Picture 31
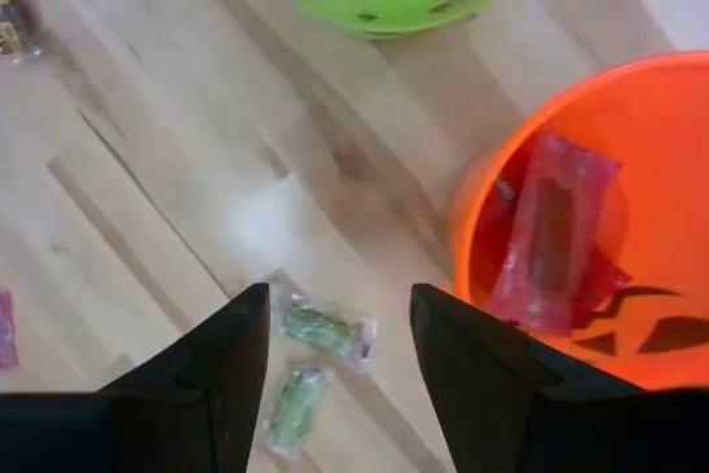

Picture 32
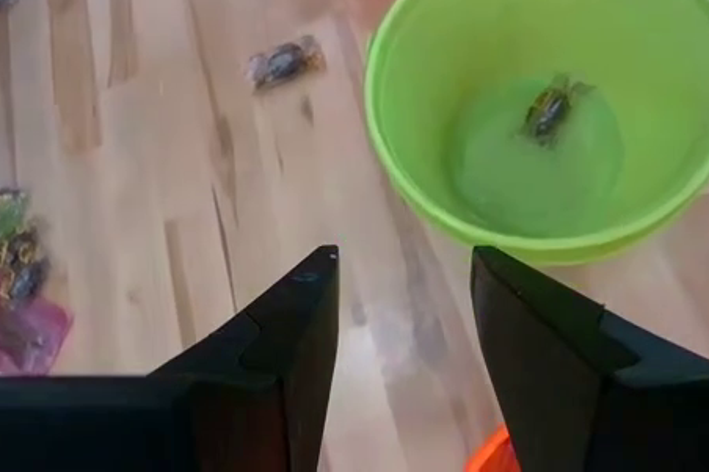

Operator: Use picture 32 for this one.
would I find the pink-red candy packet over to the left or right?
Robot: Left
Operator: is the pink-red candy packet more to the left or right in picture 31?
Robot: Right
